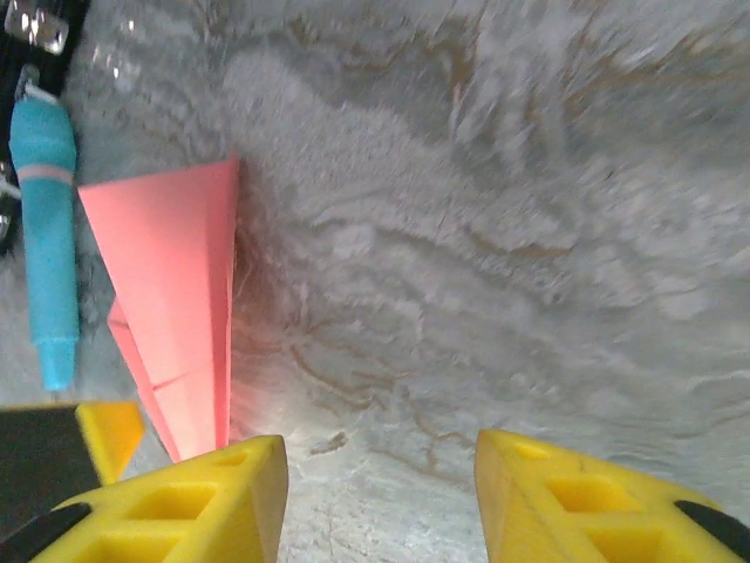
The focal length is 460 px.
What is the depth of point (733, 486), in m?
0.122
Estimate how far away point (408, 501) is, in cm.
18.1
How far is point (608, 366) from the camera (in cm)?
14.2
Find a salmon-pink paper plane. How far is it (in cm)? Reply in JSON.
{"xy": [162, 228], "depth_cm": 24.1}
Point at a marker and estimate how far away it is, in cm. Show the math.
Position in the image: (42, 143)
Endpoints: (41, 96), (47, 388)
Span in the image = sqrt((47 - 41)**2 + (388 - 96)**2) = 292 px
Actual span ~ 24.1 cm
Distance = focal length * actual span / span in the image = 460 * 24.1 / 292 = 38.0 cm
